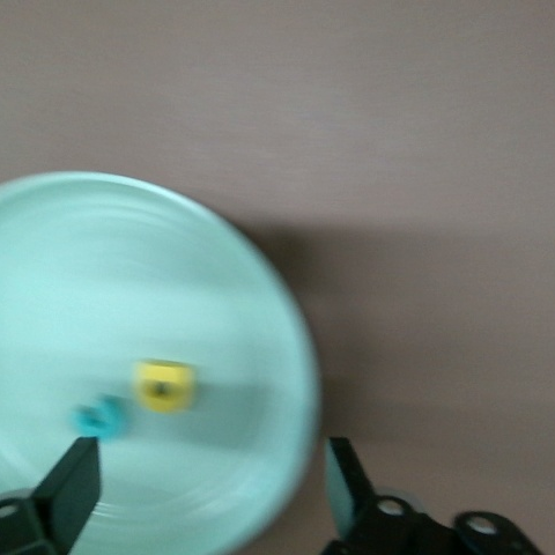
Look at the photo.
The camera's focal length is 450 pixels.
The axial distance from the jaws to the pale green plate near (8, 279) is 6.0 cm.
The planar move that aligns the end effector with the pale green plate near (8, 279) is 10.4 cm to the left and 5.9 cm up.
